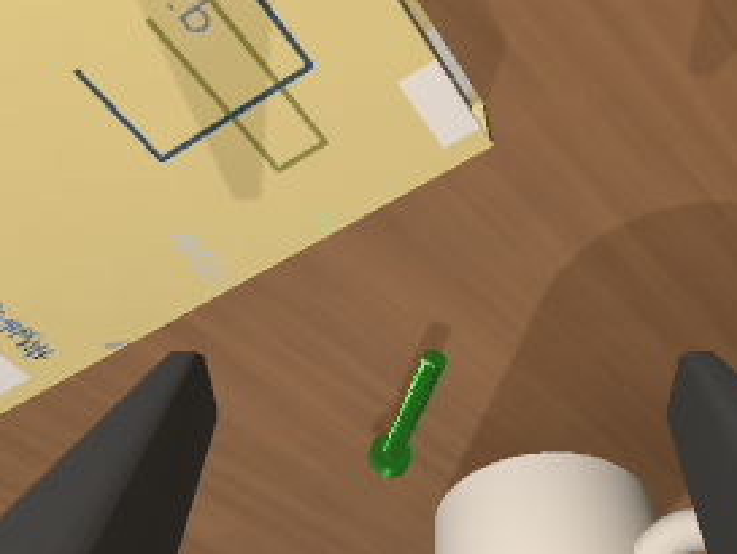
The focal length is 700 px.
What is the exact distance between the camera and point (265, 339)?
7.02 inches

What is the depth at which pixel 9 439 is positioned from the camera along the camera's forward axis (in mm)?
206

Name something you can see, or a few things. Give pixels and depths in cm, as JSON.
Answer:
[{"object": "bolt", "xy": [392, 447], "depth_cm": 18.9}, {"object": "book", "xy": [36, 44], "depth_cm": 11.5}]

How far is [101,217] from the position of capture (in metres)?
0.14

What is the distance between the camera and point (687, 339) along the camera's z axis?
0.17 m

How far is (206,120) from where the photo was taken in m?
0.12

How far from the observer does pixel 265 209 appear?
0.13 metres

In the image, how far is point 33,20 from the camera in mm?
112
